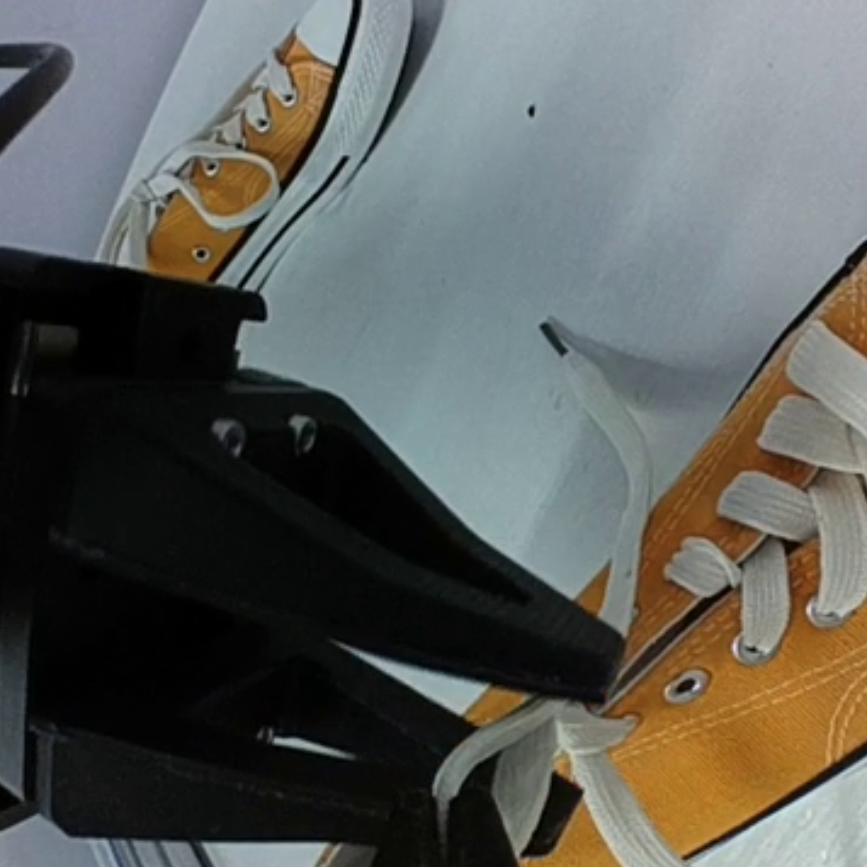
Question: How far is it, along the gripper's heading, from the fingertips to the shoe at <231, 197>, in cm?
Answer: 31.1 cm.

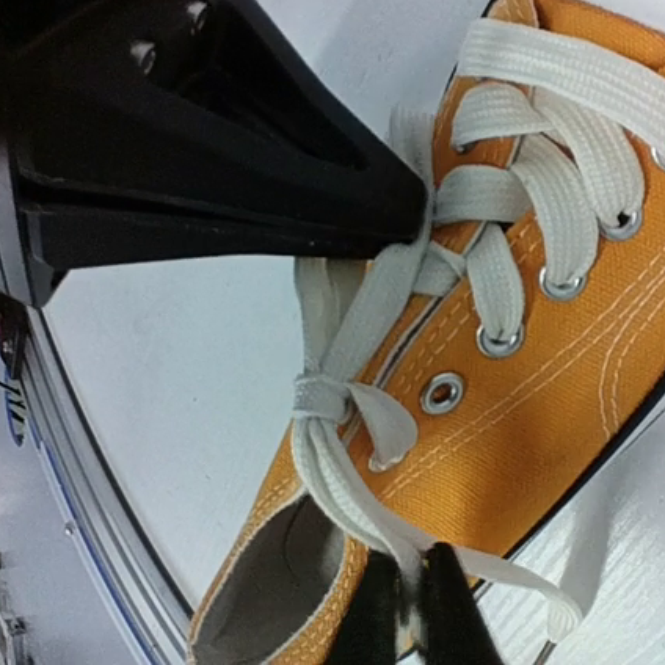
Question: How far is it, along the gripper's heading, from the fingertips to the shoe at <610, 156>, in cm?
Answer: 3.1 cm.

